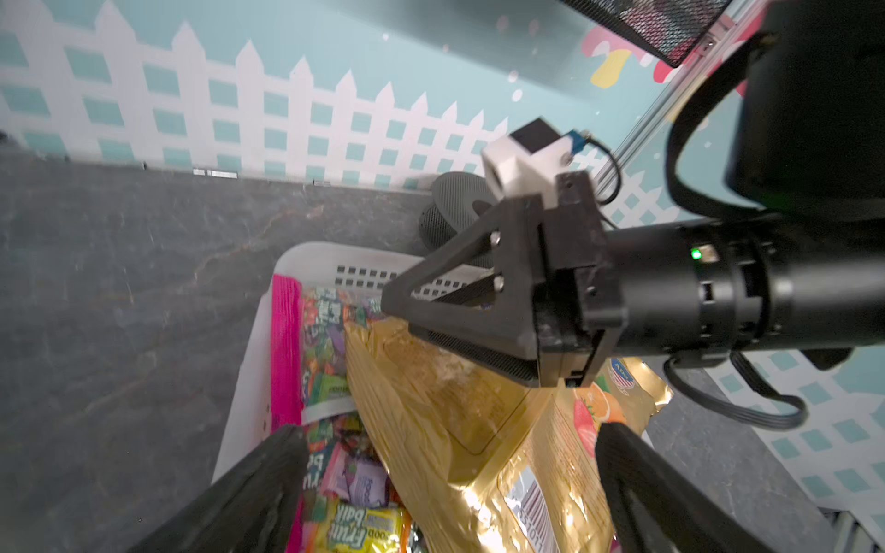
Is the magenta bag at (285, 350) within a radius of 32 centimetres around the gripper fingertips? Reply YES or NO. Answer: YES
